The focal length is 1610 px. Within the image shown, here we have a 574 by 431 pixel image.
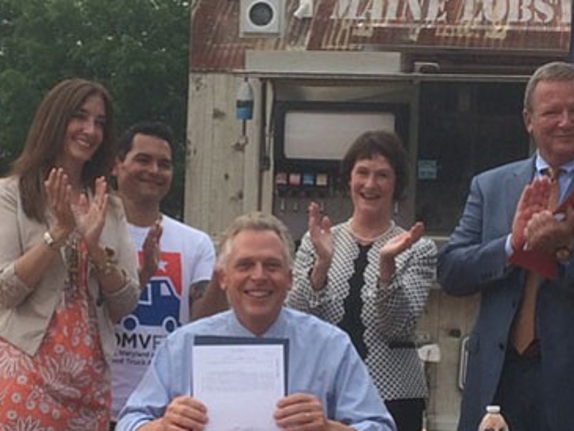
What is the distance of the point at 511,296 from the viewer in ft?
16.1

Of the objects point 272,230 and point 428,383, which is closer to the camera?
point 272,230

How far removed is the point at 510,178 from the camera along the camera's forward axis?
5.11m

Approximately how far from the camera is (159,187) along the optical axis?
5597 mm

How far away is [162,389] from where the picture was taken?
4496 millimetres

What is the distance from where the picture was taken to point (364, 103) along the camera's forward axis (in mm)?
9311

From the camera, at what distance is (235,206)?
929 centimetres

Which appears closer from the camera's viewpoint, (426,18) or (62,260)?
(62,260)

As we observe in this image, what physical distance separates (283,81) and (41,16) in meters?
22.3

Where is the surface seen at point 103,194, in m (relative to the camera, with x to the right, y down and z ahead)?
(-0.57, -0.07, 4.99)

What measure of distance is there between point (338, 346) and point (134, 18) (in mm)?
28342

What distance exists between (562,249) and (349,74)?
461cm

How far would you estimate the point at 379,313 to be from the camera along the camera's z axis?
5443 mm

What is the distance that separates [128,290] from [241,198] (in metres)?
4.25

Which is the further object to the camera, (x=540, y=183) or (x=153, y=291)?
(x=153, y=291)

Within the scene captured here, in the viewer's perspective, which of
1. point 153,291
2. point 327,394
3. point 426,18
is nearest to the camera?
point 327,394

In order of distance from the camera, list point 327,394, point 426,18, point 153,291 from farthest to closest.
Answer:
point 426,18, point 153,291, point 327,394

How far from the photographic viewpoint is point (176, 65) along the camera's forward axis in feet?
104

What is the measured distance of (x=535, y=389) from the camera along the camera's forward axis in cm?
486

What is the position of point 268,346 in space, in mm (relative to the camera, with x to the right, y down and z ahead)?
(-51, 354, 4334)

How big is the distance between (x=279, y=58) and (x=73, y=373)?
461cm

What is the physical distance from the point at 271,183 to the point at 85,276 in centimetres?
428

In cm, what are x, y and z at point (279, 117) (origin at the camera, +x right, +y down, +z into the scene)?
(-5, -57, 931)
